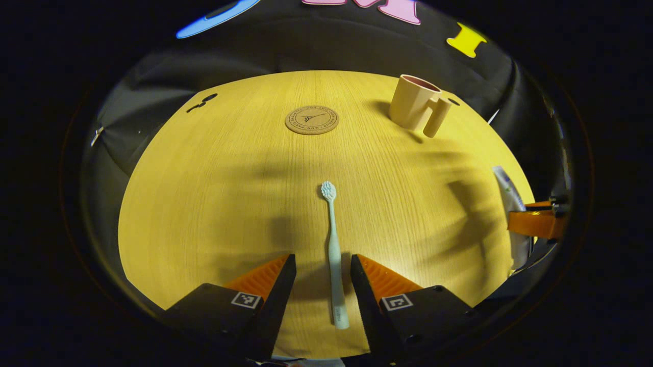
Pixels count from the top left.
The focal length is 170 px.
The depth of the wooden desktop at x=214, y=193 is 17.3 centimetres.
The image puts the coaster at x=311, y=120 at a depth of 25.3 centimetres.
The camera sees the spot at pixel x=280, y=283 at a depth of 8.8 centimetres.
Of the pair the cup at x=413, y=104 and the pale blue toothbrush at x=332, y=240, the one farther out is the cup.
The distance from the camera to the spot at pixel x=266, y=198 exceeds that to the spot at pixel x=325, y=278 by 4.3 centimetres.
In camera coordinates, the spot at pixel x=295, y=69 has a depth of 42.0 centimetres.
The estimated depth of the spot at pixel x=304, y=82 from the camera is 36.2 centimetres.
